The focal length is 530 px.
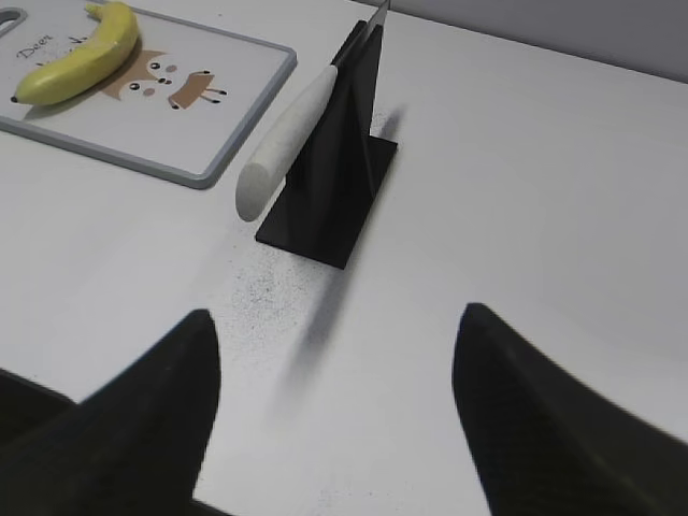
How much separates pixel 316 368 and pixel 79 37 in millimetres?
454

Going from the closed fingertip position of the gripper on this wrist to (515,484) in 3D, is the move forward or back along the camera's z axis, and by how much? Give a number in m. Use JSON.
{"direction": "back", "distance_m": 0.032}

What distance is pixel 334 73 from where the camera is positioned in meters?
0.342

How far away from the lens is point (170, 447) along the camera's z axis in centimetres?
8.9

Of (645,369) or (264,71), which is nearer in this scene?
(645,369)

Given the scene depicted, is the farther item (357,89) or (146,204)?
(146,204)

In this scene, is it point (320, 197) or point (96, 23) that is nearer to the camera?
point (320, 197)

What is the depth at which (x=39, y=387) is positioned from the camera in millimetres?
340

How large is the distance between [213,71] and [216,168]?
0.142 metres

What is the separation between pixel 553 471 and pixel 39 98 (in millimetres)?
533

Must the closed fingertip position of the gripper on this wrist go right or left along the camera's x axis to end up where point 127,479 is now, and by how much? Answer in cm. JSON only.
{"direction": "left", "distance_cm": 2.8}

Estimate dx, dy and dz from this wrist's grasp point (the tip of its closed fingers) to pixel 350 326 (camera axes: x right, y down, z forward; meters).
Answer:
(0.005, 0.039, 0.261)

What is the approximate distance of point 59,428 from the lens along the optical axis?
0.073 m

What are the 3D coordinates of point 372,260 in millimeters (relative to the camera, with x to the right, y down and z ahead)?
(21, 18, 420)

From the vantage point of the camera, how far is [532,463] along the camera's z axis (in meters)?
0.081

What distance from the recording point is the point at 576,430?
7.3cm

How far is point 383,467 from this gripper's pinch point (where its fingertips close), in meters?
0.235

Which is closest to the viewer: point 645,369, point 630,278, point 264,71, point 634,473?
point 634,473

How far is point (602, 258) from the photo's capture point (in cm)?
43.4

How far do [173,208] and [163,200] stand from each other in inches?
0.48

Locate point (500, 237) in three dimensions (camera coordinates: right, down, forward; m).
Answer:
(0.129, -0.001, 0.442)

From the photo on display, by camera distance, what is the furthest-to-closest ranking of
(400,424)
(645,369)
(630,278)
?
(630,278), (645,369), (400,424)

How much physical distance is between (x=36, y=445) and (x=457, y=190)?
1.419 feet

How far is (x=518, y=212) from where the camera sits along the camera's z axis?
1.509 ft

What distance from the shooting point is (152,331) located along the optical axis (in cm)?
37.0

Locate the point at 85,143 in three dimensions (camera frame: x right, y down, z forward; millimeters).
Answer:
(-231, -84, 472)

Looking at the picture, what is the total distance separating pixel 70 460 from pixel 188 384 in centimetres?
3.2
